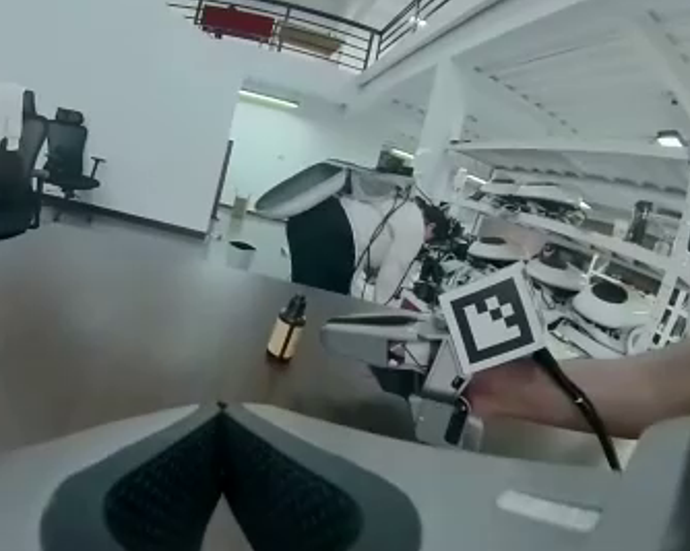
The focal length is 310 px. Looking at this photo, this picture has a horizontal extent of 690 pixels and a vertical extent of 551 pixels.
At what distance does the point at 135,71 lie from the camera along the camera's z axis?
2410mm

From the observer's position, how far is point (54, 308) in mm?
227

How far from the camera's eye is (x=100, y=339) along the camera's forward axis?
0.227 metres

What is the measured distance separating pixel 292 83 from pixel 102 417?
524.5 cm

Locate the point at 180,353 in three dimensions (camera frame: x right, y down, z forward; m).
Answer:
(-0.154, 0.080, 0.270)

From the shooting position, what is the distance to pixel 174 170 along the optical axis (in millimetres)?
2965

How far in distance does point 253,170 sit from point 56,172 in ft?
11.555

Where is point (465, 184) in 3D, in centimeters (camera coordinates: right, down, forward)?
(104.7, -74.1, 271.6)

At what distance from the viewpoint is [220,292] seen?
1.449 ft

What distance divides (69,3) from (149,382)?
4367 mm

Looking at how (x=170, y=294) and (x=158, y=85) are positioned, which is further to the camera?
(x=158, y=85)

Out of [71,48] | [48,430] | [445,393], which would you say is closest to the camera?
[48,430]

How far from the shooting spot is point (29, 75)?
1852 mm

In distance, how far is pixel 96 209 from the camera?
2710 millimetres

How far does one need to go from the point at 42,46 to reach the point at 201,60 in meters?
1.922

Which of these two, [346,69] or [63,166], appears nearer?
[63,166]

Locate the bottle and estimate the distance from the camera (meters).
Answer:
(286, 333), 0.332 meters

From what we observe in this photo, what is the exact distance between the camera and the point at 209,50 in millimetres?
2695
